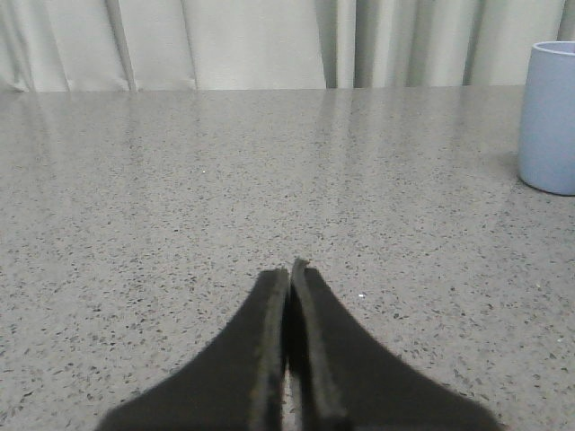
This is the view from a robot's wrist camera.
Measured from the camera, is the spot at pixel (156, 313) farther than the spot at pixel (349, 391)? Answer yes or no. Yes
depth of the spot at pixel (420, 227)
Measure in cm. From where the picture was taken, the spot at pixel (420, 227) is about 29.7 cm away.
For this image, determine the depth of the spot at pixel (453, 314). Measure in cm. The depth of the spot at pixel (453, 314) is 22.0 cm.
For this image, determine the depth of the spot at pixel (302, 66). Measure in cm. The spot at pixel (302, 66) is at a depth of 65.5 cm.
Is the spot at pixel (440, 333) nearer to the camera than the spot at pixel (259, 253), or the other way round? Depth-wise, of the spot at pixel (259, 253) and the spot at pixel (440, 333), the nearer is the spot at pixel (440, 333).
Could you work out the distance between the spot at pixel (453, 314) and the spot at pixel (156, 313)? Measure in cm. The spot at pixel (156, 313) lies at a distance from the spot at pixel (453, 314) of about 14.7 cm.
